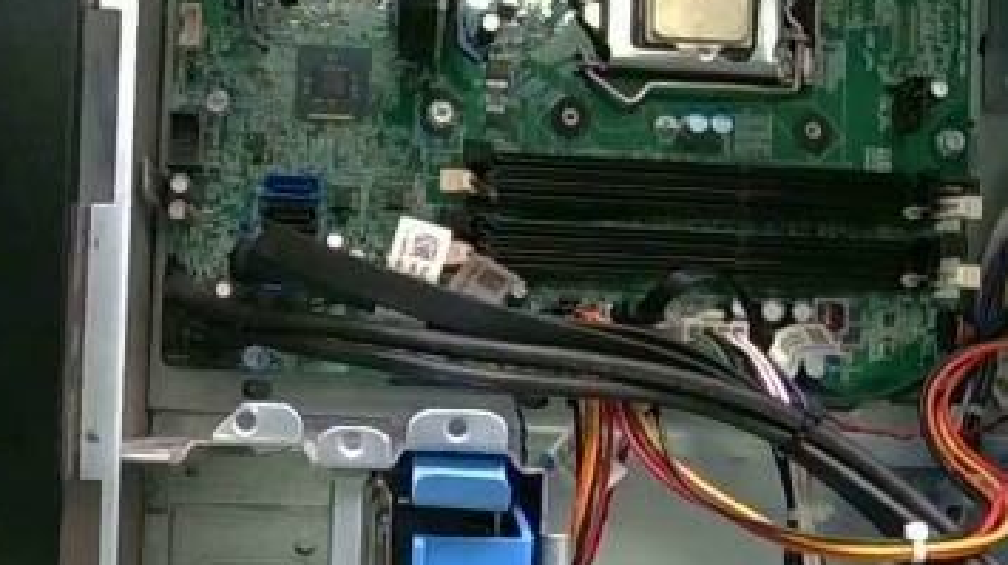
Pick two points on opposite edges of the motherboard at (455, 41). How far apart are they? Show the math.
Physical span ≈ 24.6 cm
Opposite edges: (171, 37), (971, 50)
Apparent span = √((971 − 171)² + (50 − 37)²) = 800 px
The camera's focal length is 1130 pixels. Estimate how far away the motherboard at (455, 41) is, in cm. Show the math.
Distance from the camera = focal length × physical span / apparent span = 1130 × 24.6 / 800 = 34.7 cm
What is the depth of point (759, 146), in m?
0.34
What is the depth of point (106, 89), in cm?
18.1
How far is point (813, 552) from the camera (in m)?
0.26
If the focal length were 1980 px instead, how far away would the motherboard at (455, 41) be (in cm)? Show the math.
Distance from the camera = focal length × physical span / apparent span = 1980 × 24.6 / 800 = 60.9 cm
